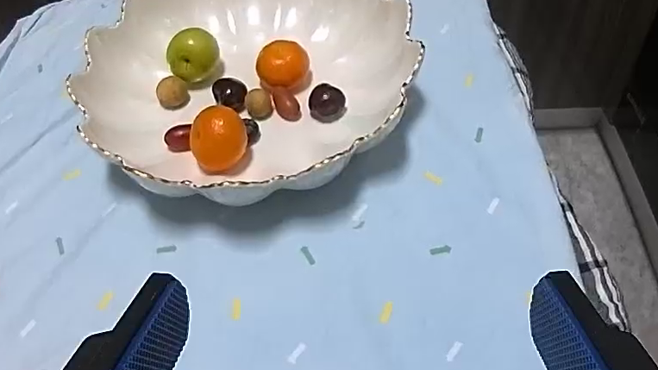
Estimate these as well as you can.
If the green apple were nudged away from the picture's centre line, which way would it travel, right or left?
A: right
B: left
B: left

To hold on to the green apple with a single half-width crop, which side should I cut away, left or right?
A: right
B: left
A: right

